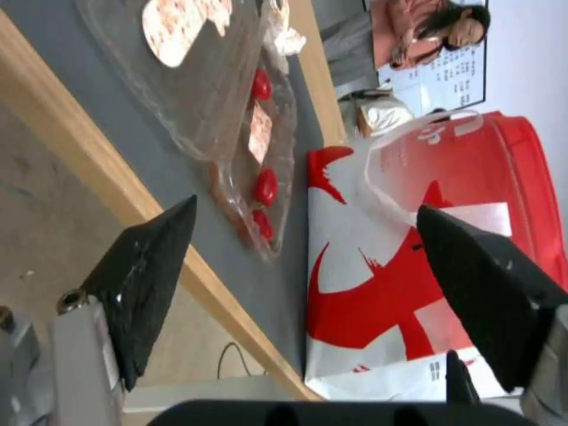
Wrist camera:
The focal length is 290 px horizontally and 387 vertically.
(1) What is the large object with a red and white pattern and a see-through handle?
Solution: It looks like a bag or bucket-shaped container with a handle.
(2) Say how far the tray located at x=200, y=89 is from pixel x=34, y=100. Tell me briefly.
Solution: I get 12.6cm.
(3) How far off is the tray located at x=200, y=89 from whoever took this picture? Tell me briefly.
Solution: Somewhere near 24.8cm.
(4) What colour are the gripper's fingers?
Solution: Black
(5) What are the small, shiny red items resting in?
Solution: The small red items are in a clear plastic container.
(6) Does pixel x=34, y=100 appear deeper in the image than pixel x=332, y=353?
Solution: No.
